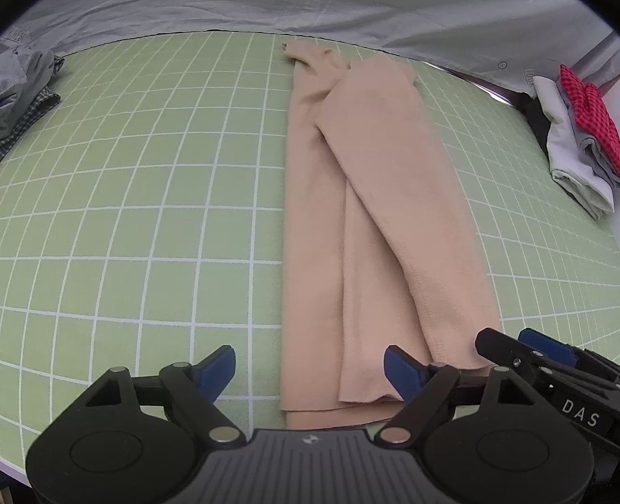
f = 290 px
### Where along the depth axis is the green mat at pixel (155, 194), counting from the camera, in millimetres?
205 millimetres

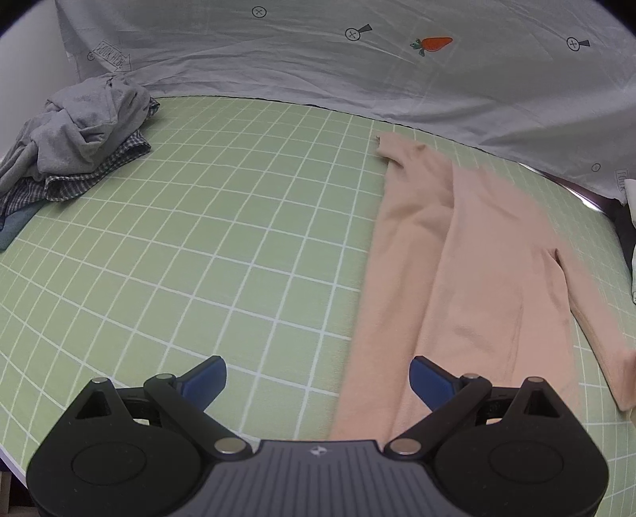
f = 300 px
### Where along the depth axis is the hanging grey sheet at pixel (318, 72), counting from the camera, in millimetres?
447 millimetres

